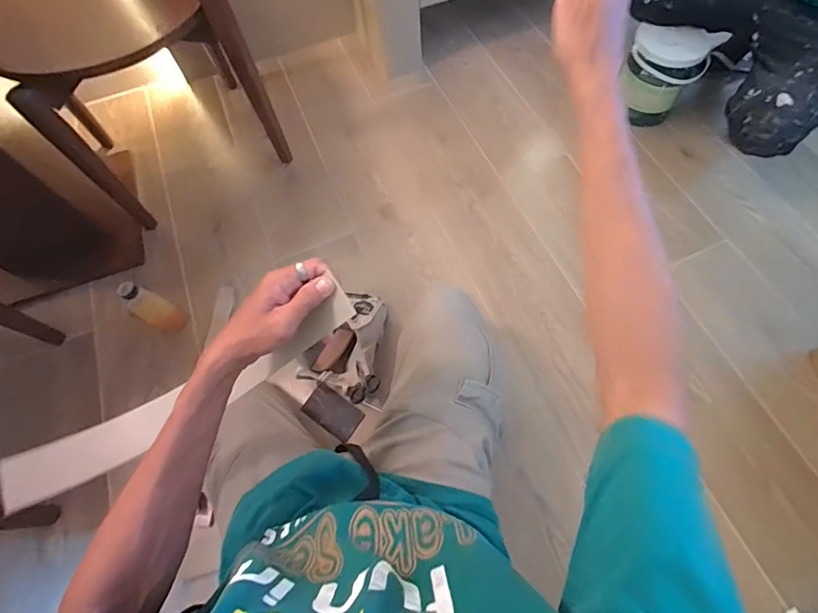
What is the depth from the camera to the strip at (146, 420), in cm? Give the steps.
Edges: (0, 493), (354, 308)
Physical size parallel to the image plane ≈ 42.6 cm
Apparent size = √((354 - 0)² + (493 - 308)²) = 399 px
Focal length ≈ 440 px
Depth = focal length × physical size / apparent size = 440 × 42.6 / 399 = 47.0 cm
